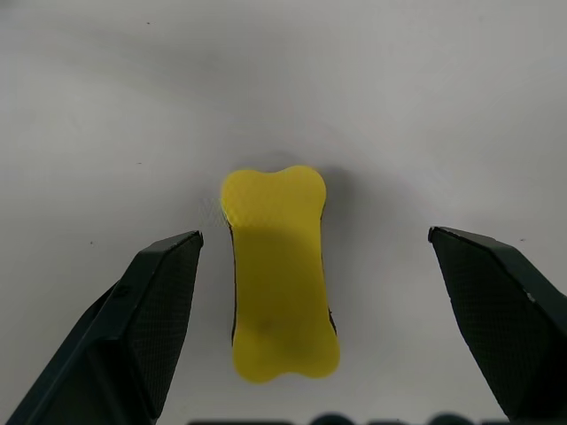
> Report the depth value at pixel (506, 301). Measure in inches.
2.8in
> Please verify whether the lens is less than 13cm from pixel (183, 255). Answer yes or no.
Yes
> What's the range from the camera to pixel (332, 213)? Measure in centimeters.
14.1cm
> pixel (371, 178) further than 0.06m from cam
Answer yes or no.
Yes
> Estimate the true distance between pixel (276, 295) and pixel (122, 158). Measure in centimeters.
8.2cm
